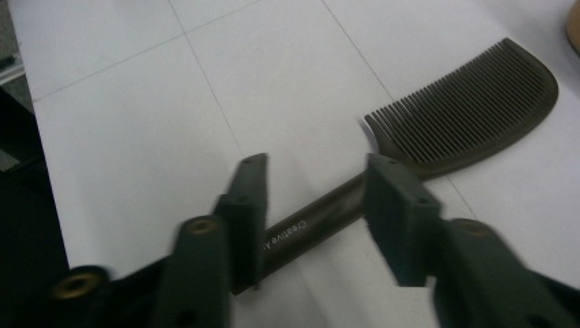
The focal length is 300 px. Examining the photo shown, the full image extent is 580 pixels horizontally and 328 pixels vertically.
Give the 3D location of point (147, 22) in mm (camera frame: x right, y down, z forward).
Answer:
(-99, -98, 204)

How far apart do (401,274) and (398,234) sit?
1.0 centimetres

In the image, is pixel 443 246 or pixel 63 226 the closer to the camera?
pixel 443 246

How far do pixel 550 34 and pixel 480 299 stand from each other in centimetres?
20.6

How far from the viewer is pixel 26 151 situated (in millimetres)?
352

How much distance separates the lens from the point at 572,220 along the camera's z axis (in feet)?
0.48

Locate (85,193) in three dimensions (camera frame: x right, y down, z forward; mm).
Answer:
(-118, 17, 170)

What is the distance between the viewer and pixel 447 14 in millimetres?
189

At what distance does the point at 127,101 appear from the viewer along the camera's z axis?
18.7 cm

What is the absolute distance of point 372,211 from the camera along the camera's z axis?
3.77 inches

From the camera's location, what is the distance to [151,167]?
17.2cm

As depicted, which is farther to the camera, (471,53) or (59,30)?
(59,30)

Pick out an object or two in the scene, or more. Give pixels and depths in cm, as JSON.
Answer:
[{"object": "dark flat plastic comb", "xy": [438, 129], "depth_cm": 15.8}]

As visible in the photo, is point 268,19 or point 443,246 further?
point 268,19

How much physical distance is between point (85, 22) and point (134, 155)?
113 millimetres

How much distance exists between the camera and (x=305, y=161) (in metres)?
0.17

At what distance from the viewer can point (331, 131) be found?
0.561 feet

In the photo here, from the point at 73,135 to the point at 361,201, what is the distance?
0.18 meters
